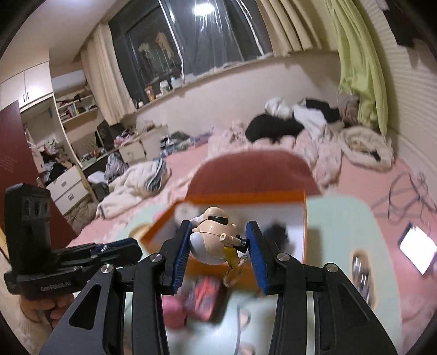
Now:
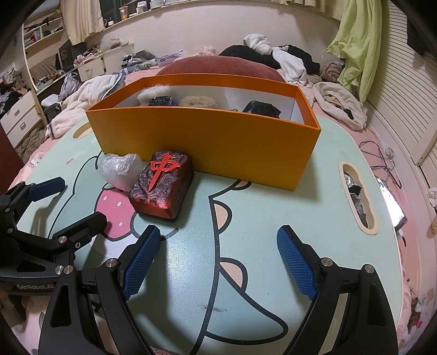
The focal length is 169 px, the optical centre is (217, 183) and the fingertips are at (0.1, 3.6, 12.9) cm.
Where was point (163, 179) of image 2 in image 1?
[204, 301]
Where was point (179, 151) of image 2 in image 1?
[214, 276]
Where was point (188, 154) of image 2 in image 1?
[220, 279]
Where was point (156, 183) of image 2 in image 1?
[200, 303]
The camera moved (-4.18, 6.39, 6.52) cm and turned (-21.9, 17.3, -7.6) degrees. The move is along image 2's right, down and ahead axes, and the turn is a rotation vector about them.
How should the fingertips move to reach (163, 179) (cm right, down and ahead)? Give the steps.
In image 1: (204, 301)
Lens distortion: too large to triangulate
Depth: about 12.2 cm
Right of the camera: about -4.1 cm
Down from the camera: about -0.3 cm
Offset = (right, down, depth) - fingertips = (-4.1, -0.3, 12.2) - (0.1, 3.6, 12.9) = (-4.2, -3.9, -0.7) cm
Would closing now pinch that exact spot? no
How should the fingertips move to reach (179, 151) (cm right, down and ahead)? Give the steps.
In image 1: (214, 276)
Lens distortion: too large to triangulate
Depth: about 14.3 cm
Right of the camera = (x - centre x) * depth / focal length = (179 - 217) * 14.3 / 169 = -3.2 cm
Down from the camera = (y - centre y) * depth / focal length = (151 - 183) * 14.3 / 169 = -2.7 cm
Offset = (right, down, depth) - fingertips = (-3.2, -2.7, 14.3) - (0.1, 3.6, 12.9) = (-3.3, -6.3, 1.4) cm
Would closing now pinch that exact spot? no
